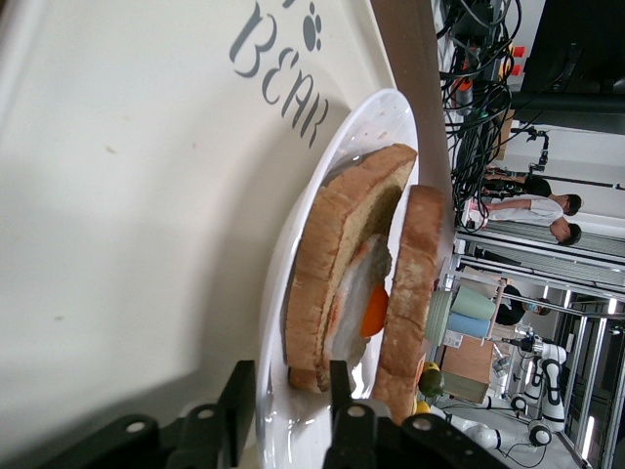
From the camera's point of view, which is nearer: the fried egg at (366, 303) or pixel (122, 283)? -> pixel (122, 283)
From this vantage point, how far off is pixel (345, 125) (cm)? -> roughly 17.2 cm
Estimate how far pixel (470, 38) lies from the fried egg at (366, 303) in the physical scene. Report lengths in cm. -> roughly 46.1 cm
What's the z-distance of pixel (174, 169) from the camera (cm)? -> roughly 11.7 cm
